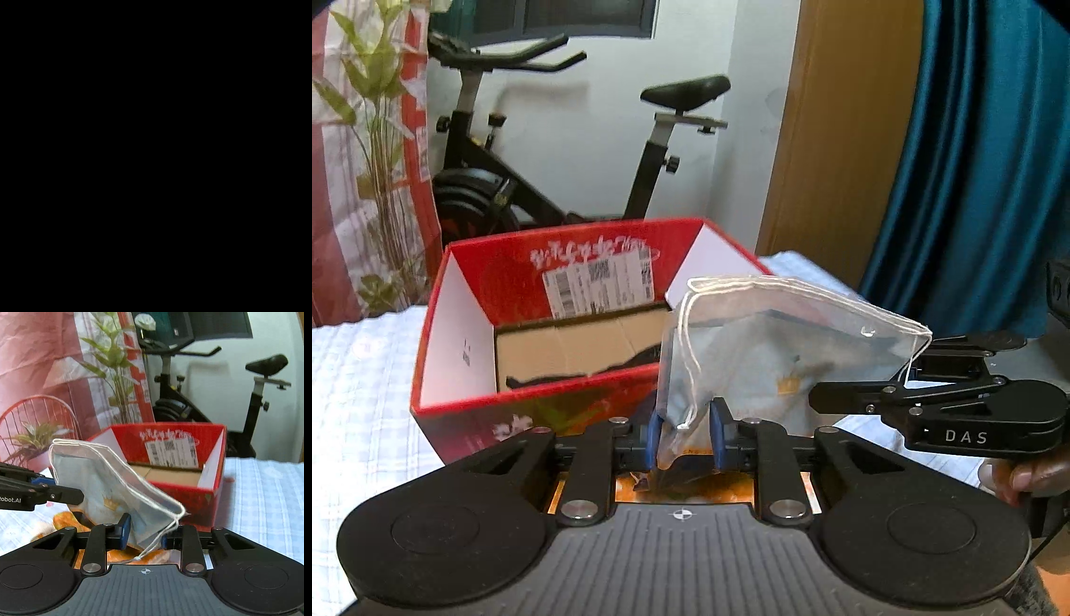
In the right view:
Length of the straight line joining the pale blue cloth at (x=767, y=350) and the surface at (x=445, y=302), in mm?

262 mm

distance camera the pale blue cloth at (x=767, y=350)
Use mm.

151 mm

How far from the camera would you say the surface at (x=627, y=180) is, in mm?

1197 mm

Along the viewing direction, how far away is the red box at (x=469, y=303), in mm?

314 mm

